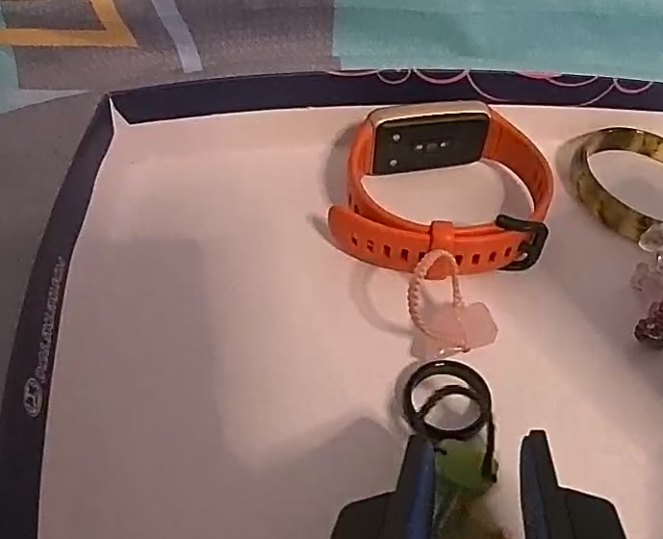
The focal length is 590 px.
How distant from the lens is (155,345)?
0.522 ft

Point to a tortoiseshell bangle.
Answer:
[642, 181]

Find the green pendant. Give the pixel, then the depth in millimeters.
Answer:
[460, 479], 128 millimeters

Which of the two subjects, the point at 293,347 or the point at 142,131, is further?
the point at 142,131

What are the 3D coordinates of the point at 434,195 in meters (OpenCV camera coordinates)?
(0.034, -0.025, 0.196)

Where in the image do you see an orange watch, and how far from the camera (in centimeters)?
[436, 194], 19.6 centimeters

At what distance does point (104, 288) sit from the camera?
0.172 m

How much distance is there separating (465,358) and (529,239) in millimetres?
41

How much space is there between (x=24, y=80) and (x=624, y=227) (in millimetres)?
293

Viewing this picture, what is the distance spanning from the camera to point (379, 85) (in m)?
0.201

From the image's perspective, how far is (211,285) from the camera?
17.2cm

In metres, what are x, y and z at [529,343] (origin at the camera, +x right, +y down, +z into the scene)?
(0.055, 0.021, 0.157)

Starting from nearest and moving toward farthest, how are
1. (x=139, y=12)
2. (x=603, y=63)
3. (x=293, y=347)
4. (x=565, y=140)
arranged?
1. (x=293, y=347)
2. (x=565, y=140)
3. (x=139, y=12)
4. (x=603, y=63)

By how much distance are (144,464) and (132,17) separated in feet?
0.708

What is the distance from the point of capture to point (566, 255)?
0.179 m

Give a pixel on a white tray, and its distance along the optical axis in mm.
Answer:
[162, 277], 175 mm

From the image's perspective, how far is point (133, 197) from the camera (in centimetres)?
19.8

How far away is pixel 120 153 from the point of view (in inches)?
7.87

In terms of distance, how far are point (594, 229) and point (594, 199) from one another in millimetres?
11

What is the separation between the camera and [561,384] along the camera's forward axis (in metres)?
0.148
